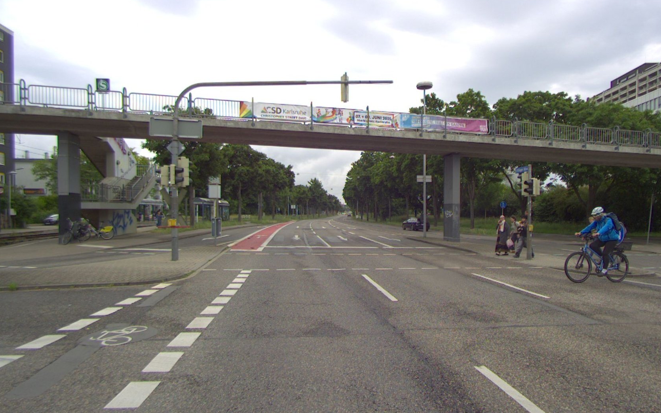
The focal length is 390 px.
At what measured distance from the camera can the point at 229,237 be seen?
67.5ft

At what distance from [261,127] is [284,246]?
6367 mm

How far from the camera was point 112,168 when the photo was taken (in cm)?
2428

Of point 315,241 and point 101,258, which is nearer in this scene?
point 101,258

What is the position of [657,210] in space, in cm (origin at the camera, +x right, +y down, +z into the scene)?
(2923, 34, 3390)

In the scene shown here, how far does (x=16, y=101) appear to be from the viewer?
17.2 meters

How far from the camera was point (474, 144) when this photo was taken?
71.4 feet

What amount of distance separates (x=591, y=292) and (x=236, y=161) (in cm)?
4553

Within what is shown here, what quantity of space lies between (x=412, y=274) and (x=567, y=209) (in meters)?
47.2

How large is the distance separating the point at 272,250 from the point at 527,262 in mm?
8752

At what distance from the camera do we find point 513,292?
7.43 metres

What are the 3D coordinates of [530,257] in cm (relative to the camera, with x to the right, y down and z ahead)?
(706, 173, 1351)

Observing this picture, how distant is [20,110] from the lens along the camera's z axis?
17.4m

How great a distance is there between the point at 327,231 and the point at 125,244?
48.2ft

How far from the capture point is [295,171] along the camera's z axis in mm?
73263

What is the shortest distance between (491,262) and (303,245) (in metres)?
7.86

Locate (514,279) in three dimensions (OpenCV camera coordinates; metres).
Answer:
(4.32, 1.64, 8.99)

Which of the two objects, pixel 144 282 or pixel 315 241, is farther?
pixel 315 241

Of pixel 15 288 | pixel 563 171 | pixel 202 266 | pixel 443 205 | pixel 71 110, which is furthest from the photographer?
pixel 563 171

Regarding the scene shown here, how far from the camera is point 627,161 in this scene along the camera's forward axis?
2445 centimetres

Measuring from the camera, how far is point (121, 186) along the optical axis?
73.5ft

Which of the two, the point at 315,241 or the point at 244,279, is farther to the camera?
the point at 315,241

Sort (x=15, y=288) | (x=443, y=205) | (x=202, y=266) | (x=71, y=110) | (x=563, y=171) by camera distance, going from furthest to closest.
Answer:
1. (x=563, y=171)
2. (x=443, y=205)
3. (x=71, y=110)
4. (x=202, y=266)
5. (x=15, y=288)
